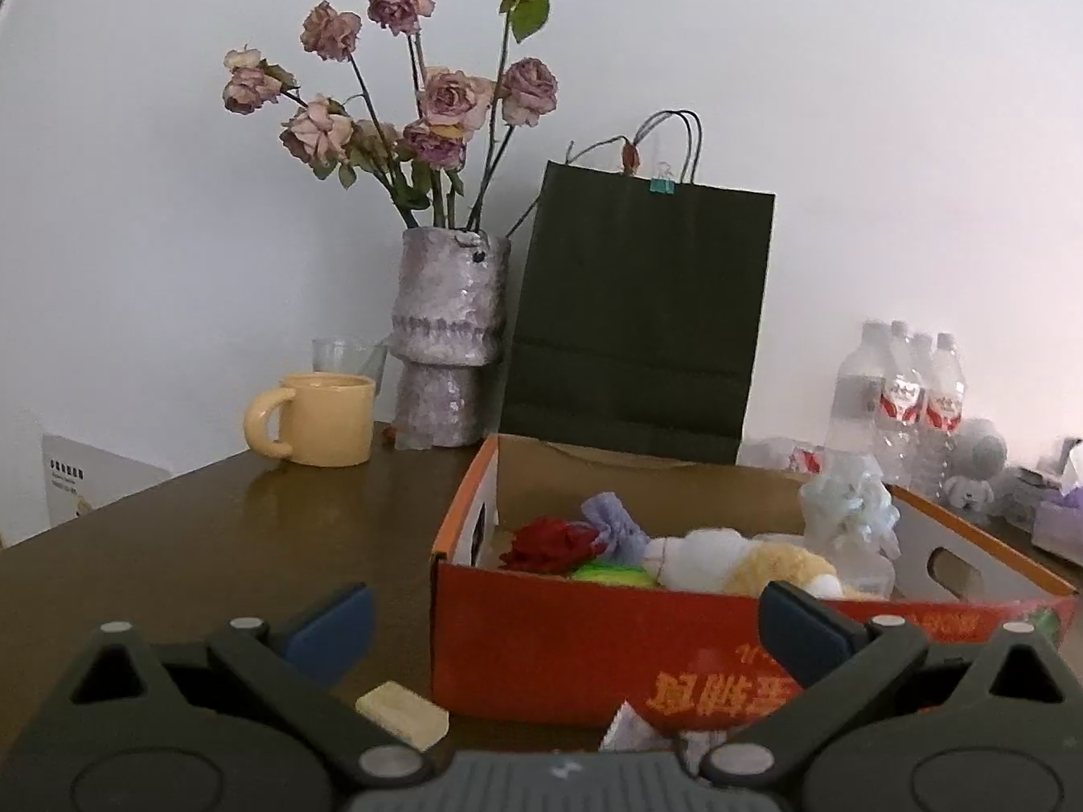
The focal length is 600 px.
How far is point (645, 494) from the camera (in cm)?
44.3
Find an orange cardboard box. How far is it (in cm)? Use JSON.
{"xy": [539, 649], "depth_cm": 21.7}
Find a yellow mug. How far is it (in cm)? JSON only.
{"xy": [324, 427], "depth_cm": 52.3}
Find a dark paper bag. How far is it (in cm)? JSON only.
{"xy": [637, 326], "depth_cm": 61.4}
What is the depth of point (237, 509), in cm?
39.9
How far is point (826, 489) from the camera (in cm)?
34.9
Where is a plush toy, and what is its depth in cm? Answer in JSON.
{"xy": [713, 558], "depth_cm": 27.8}
